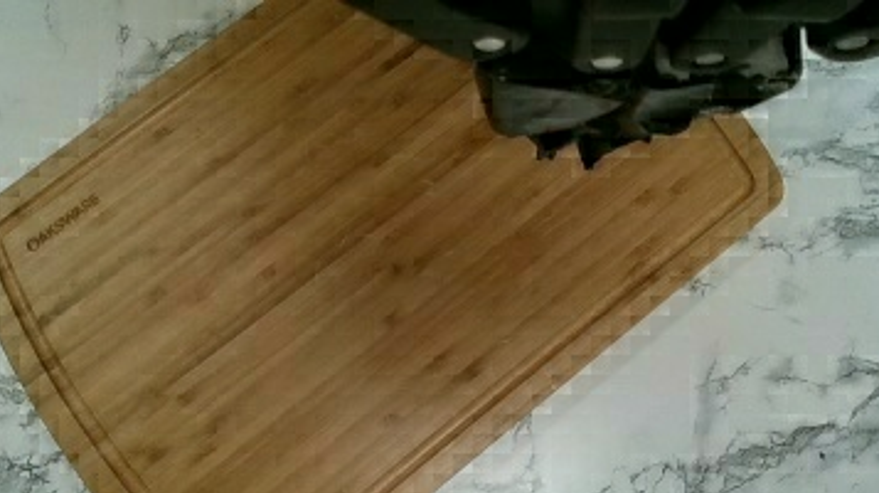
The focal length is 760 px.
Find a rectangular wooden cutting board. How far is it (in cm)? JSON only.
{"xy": [370, 297], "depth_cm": 43.4}
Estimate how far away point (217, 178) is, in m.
0.454
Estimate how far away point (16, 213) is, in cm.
46.0
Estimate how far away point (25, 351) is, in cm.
44.2
